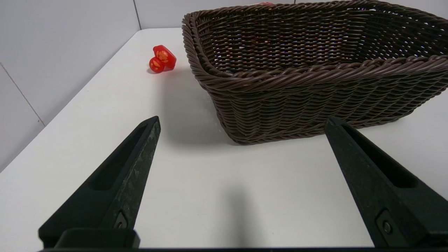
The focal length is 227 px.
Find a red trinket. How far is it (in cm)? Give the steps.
Position in the image: (161, 59)
Edge pixels: (160, 73), (166, 48)
Size in the image = sqrt((166 - 160)**2 + (73 - 48)**2) = 26 px
Real size ~ 5.2 cm
Depth = focal length * real size / size in the image = 227 * 5.2 / 26 = 45.4 cm
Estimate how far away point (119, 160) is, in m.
0.10
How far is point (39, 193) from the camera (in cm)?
25.1
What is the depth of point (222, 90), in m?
0.20
